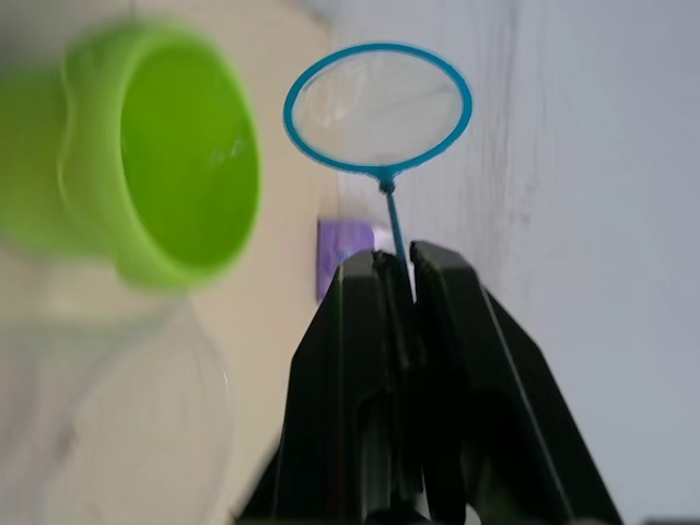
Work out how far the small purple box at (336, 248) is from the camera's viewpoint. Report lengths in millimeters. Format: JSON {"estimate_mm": 561}
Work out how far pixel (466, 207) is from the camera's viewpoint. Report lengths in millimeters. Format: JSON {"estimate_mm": 675}
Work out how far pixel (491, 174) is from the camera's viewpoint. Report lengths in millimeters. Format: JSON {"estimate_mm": 653}
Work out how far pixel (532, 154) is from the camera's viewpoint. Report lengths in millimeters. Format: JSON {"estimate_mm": 626}
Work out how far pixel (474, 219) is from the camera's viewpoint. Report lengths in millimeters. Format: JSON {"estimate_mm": 677}
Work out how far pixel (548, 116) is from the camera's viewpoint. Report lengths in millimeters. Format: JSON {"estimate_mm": 606}
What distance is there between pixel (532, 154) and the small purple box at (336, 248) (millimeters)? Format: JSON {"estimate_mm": 323}
